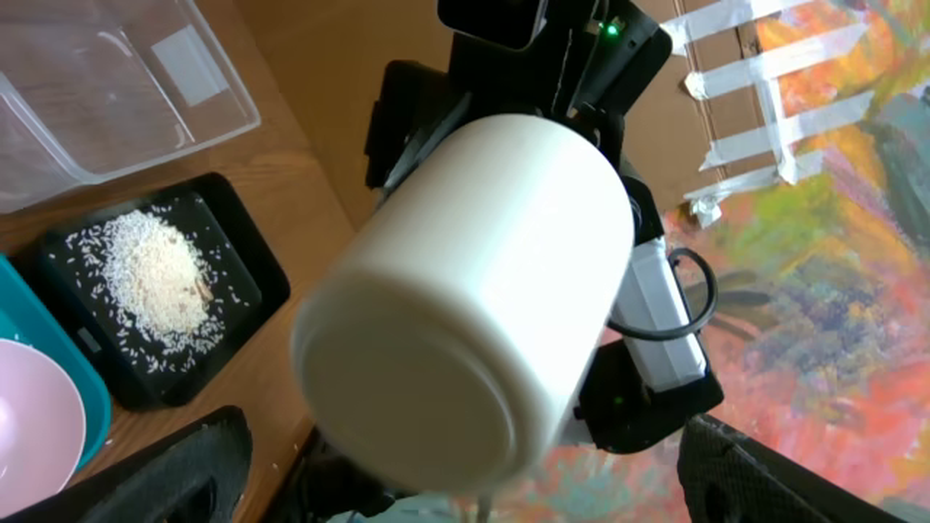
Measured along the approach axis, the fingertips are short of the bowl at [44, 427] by 17.4 cm.
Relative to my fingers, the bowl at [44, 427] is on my left.
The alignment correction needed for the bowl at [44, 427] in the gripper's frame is 29.8 cm left and 17.7 cm down.
